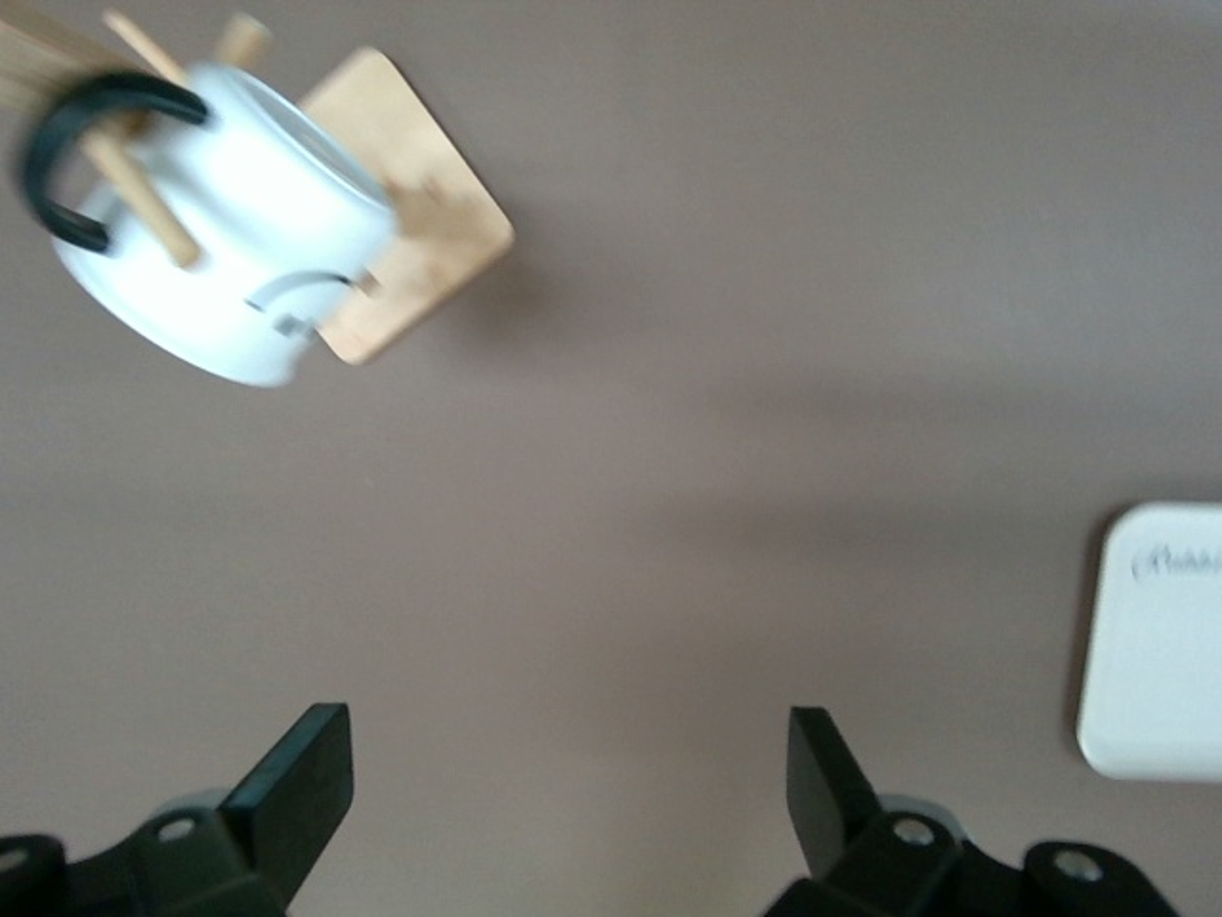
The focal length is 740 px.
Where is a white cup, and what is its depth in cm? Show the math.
Position in the image: (287, 214)
Edge pixels: (137, 329), (300, 112)
Apparent size = √((300 - 137)² + (329 - 112)²) = 271 px
True size ≈ 10.3 cm
Depth = focal length · true size / apparent size = 740 · 10.3 / 271 = 28.1 cm
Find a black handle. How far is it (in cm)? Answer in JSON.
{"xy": [121, 90], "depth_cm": 22.7}
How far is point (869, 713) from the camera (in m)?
0.597
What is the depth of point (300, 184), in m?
0.262
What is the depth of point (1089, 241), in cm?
53.0
